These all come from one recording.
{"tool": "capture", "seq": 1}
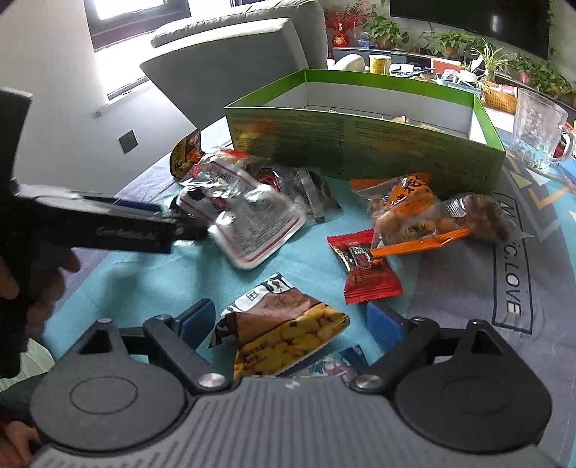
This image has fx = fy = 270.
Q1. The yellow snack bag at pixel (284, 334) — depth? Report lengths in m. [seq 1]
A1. 0.126 meters

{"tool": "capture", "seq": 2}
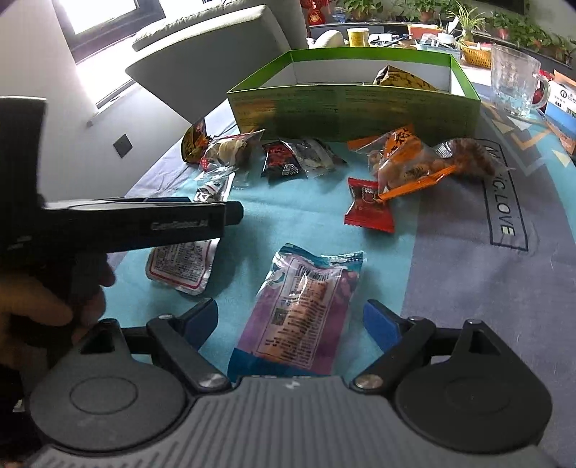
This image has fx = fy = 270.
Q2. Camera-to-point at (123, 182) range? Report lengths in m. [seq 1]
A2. 1.058 meters

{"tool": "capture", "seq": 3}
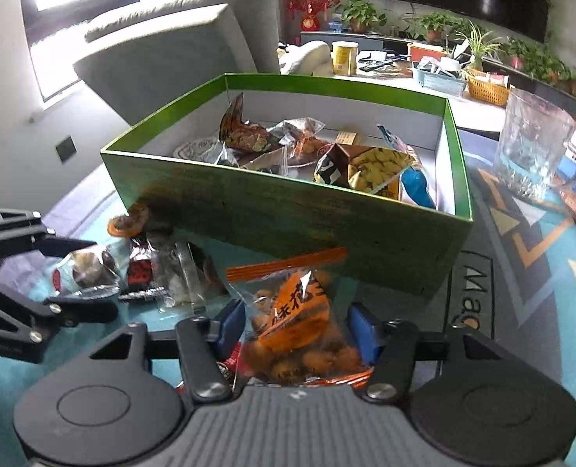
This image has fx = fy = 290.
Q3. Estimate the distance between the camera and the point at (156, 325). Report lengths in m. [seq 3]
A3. 0.166 meters

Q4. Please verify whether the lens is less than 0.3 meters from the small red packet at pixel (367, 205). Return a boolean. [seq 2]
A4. True

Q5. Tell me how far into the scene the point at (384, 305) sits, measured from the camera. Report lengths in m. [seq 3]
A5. 0.169 meters

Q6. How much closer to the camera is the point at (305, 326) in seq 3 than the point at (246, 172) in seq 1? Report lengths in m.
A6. 0.109 meters

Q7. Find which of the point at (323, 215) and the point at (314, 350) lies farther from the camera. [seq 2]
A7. The point at (323, 215)

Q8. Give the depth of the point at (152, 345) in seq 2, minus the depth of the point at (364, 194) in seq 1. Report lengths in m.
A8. -0.132 meters

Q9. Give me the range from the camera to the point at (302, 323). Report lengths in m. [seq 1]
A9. 0.130 meters

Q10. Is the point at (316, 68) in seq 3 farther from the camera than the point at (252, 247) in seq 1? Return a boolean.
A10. True

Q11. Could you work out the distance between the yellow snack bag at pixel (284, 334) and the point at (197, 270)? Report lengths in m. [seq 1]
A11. 0.098 meters

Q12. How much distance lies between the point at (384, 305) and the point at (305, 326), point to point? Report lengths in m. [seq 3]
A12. 0.073 meters

